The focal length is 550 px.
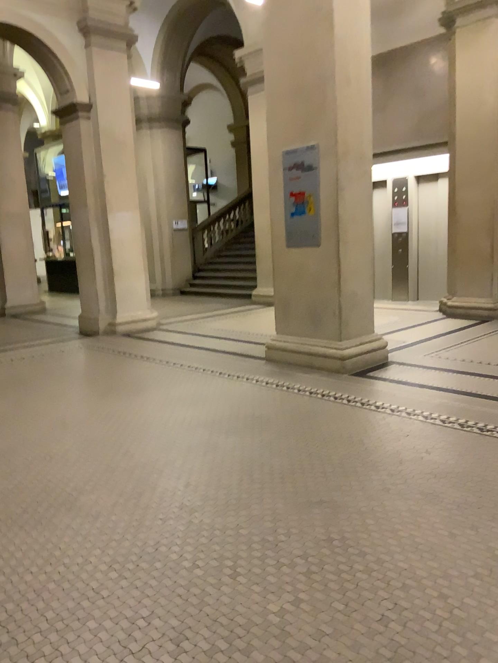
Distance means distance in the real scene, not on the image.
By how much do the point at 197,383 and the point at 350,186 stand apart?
7.16 ft

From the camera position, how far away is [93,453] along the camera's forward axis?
130 inches

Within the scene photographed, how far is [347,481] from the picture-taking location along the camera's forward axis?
9.13 feet

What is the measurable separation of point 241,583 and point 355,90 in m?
4.22

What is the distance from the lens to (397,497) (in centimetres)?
260

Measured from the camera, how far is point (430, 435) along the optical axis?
11.0 ft

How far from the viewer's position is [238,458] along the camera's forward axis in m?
3.14

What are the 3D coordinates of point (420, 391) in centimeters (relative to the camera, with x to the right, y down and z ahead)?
(133, 52, 426)

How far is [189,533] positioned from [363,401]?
81.4 inches

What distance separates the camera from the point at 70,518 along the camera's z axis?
2537 mm

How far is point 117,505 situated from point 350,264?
3.05 metres

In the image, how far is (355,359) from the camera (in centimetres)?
493

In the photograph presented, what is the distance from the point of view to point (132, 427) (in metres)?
3.72

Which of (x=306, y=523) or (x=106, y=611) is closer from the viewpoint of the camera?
(x=106, y=611)

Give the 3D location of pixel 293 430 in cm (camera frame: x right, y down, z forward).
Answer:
(29, 68, 355)

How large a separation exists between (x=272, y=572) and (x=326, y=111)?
4091 millimetres

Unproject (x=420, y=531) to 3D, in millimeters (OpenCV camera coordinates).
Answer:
(719, 863, 2303)

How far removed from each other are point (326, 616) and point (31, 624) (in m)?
0.98

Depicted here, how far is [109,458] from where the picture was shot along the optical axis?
126 inches
